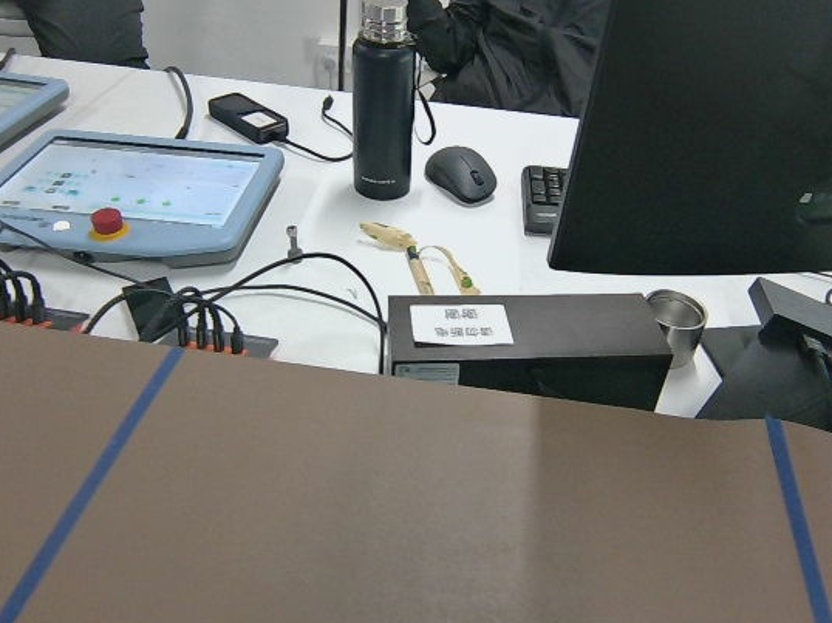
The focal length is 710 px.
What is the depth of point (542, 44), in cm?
126.3
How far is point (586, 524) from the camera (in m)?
0.399
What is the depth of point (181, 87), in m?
1.075
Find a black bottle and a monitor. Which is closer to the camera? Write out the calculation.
Black bottle: at (382, 53), depth ≈ 75.8 cm
Monitor: at (764, 99), depth ≈ 45.5 cm
Compare the depths: 45.5 < 75.8
Answer: monitor
